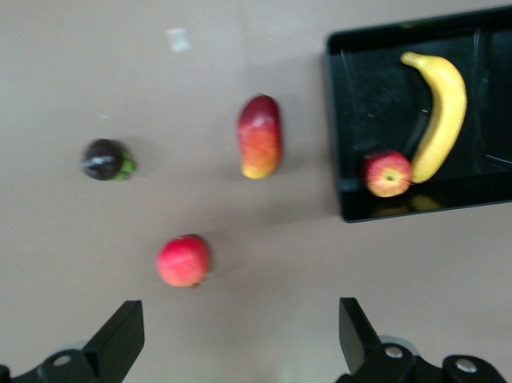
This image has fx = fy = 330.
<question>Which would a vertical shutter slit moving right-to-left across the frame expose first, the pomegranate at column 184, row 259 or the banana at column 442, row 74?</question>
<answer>the banana</answer>
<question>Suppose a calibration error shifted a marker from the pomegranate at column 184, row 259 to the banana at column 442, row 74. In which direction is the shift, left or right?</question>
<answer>right</answer>
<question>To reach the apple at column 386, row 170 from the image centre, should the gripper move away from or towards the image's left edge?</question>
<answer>away from</answer>
